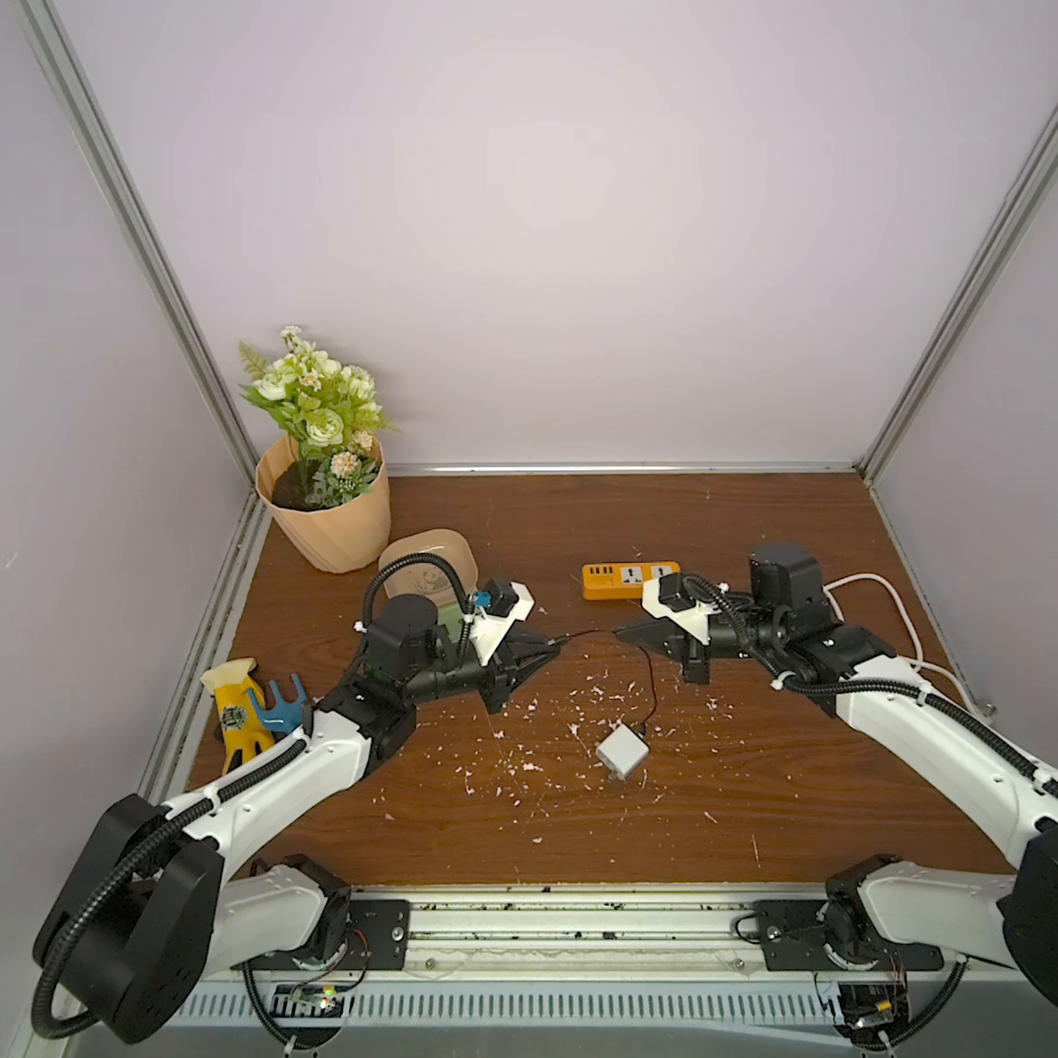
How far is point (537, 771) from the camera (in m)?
0.876
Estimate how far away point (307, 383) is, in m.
0.900
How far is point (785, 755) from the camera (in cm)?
88.4
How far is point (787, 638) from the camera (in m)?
0.636
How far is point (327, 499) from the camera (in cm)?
100.2
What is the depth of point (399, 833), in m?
0.831
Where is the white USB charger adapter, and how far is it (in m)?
(622, 752), 0.866 m
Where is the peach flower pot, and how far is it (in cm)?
(353, 537), 98.8 cm
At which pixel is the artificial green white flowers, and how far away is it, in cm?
(331, 414), 92.7 cm
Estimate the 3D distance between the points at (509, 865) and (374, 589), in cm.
42.9
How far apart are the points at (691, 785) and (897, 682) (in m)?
0.395
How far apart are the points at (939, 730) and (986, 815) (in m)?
0.063
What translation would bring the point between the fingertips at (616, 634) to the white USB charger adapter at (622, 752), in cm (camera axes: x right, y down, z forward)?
2.4, 17.6, 11.3
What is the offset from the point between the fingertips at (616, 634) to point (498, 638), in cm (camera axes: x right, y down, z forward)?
-13.5, -0.7, -6.4
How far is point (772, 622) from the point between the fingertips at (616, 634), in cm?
18.4
